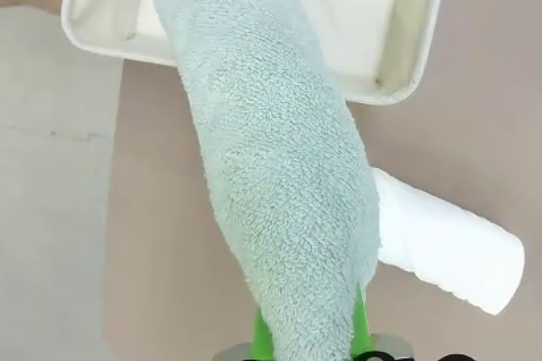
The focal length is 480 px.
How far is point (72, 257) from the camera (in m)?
1.569
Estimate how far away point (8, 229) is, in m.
1.578
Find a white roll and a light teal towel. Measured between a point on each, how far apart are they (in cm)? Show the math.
White roll: at (460, 253), depth ≈ 43.7 cm
Light teal towel: at (292, 193), depth ≈ 13.4 cm
Offset across the image ≈ 19.9 cm
Depth offset = 43.7 − 13.4 = 30.3 cm
Total distance = √(offset across the image² + depth offset²) = √(19.9² + 30.3²) = 36.3 cm
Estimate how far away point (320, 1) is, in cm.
45.0
